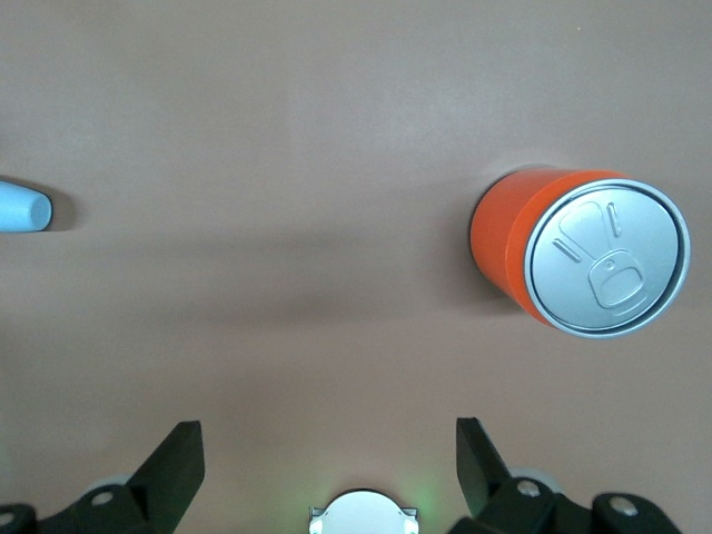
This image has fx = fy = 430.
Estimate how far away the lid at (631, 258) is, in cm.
43.3
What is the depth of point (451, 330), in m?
0.668
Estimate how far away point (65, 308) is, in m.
0.680
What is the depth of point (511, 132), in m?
0.599
